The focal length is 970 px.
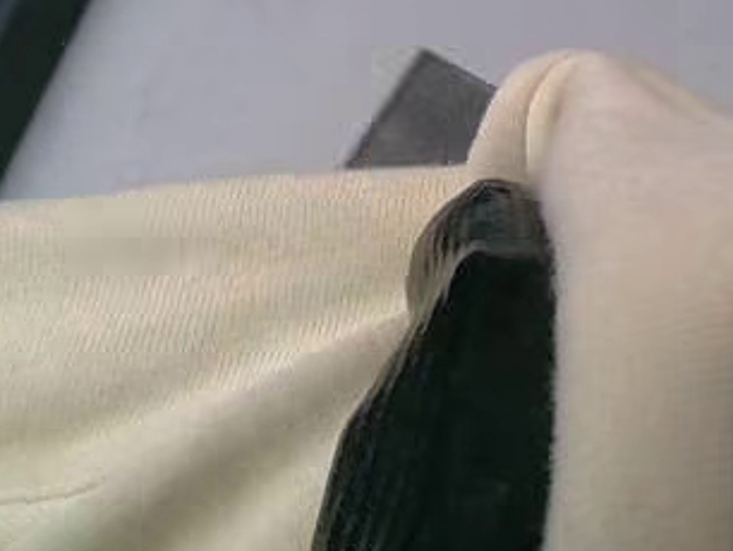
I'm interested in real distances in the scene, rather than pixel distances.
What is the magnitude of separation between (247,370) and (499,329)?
48 millimetres

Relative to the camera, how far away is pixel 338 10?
1.881ft

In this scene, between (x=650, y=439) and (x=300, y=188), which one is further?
(x=300, y=188)

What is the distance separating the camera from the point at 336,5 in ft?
1.884

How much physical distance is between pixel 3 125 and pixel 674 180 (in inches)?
26.36

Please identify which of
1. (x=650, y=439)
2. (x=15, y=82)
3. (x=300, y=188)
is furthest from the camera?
(x=15, y=82)

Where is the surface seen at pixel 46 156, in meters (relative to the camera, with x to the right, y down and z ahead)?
(-0.208, -0.081, 0.682)

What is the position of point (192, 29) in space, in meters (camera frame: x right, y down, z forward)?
(-0.108, -0.156, 0.626)

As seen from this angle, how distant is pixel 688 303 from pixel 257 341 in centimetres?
5.8

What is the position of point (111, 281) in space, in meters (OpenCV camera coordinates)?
(-0.027, 0.000, 0.112)

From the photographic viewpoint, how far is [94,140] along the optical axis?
661 mm

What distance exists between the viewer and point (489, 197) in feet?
0.260

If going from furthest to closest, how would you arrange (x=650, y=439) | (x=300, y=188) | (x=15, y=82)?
(x=15, y=82)
(x=300, y=188)
(x=650, y=439)

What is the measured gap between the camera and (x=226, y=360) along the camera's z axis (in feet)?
0.357

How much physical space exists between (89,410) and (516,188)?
0.183ft

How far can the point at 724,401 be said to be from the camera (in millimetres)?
57

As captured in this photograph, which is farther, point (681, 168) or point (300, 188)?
point (300, 188)

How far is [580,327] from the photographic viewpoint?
6.2cm

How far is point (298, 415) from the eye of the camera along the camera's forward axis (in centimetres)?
10.2

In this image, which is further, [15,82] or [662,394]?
[15,82]

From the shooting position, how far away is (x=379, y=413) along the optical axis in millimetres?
67
